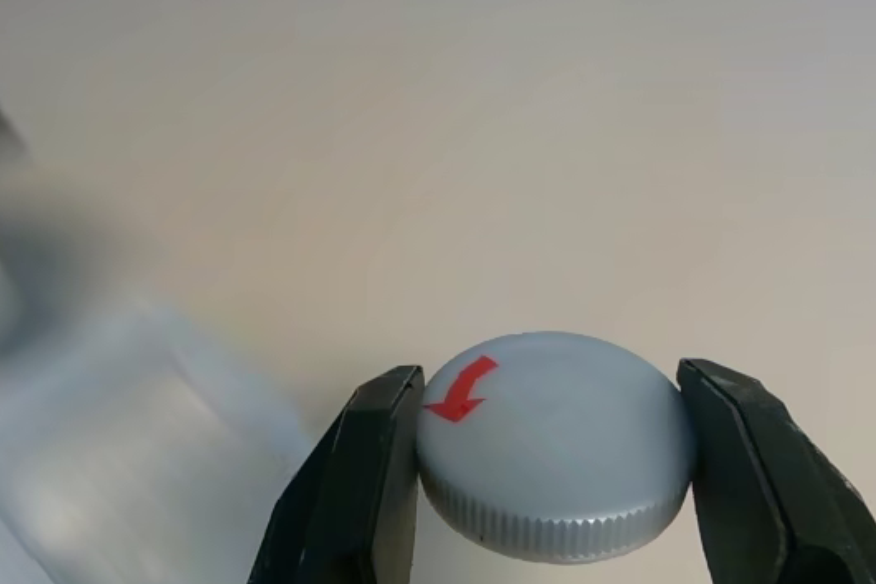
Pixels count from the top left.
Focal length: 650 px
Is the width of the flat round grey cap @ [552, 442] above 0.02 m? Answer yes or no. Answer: Yes
